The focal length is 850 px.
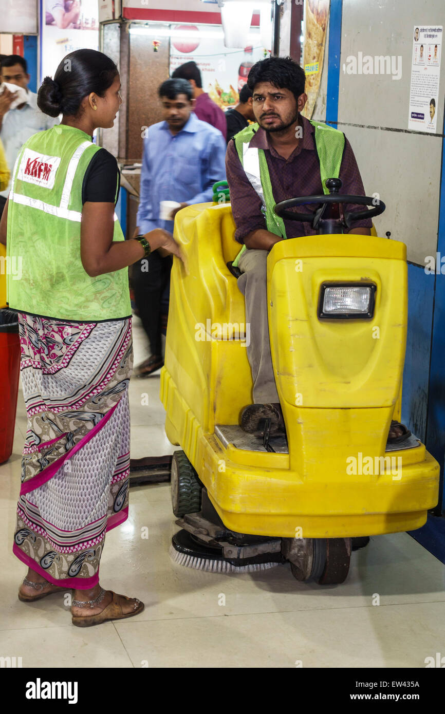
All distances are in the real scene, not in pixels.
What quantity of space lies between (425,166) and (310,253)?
1.03 meters

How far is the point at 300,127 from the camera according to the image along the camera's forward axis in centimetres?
313

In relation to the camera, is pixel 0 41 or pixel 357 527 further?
pixel 0 41

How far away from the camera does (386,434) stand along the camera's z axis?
2.62m

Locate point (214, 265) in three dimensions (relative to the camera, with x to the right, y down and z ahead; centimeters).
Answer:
(-3, -33, 308)

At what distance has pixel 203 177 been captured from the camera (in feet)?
17.2

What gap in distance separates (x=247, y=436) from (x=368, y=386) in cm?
46

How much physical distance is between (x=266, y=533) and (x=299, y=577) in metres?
0.42

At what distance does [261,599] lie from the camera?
9.39 feet

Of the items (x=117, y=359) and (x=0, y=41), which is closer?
(x=117, y=359)

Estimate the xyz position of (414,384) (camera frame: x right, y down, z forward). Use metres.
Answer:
(0.79, 0.11, 3.45)

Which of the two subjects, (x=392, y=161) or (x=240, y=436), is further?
(x=392, y=161)

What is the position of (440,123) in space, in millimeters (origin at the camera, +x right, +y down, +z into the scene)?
(806, -867, 3131)

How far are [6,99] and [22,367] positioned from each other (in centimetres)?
341

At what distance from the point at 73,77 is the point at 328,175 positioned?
1045 millimetres

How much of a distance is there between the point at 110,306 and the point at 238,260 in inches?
26.0

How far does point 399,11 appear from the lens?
3.49 metres

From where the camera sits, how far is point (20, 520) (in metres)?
2.83

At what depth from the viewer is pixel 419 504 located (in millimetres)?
2664

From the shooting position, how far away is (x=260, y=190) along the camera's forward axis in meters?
3.12

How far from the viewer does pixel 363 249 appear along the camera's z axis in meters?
2.53
